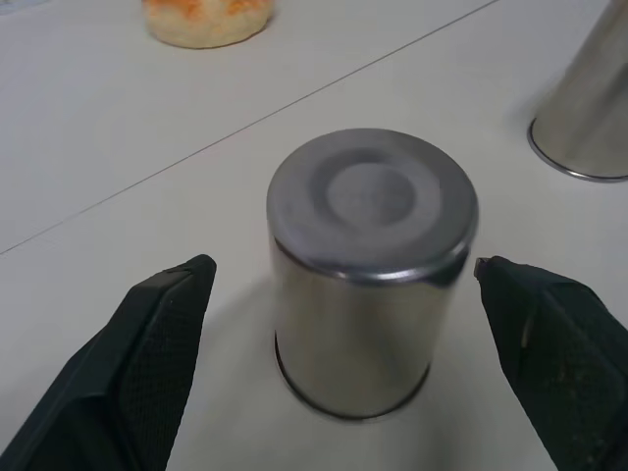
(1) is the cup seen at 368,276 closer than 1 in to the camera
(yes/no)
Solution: no
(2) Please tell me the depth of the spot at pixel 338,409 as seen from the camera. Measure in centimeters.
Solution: Looks like 12.8 cm.
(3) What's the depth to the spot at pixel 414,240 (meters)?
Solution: Somewhere near 0.082 m.
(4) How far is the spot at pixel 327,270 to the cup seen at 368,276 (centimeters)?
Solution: About 0.8 cm apart.
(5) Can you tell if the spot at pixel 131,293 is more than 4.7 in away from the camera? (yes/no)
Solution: no
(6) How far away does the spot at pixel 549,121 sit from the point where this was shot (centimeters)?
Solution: Maybe 20.3 cm.
